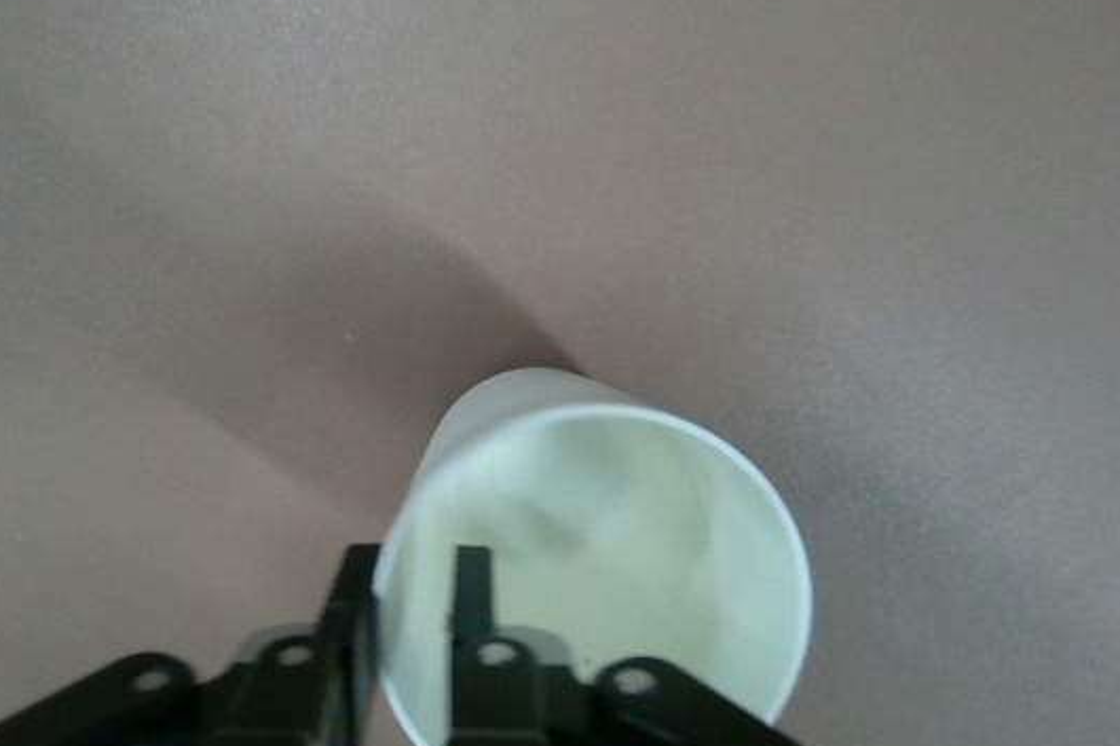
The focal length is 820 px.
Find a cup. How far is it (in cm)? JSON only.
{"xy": [630, 539], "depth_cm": 19.9}
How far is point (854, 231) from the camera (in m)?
0.214
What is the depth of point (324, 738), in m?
0.101
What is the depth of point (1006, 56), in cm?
20.6
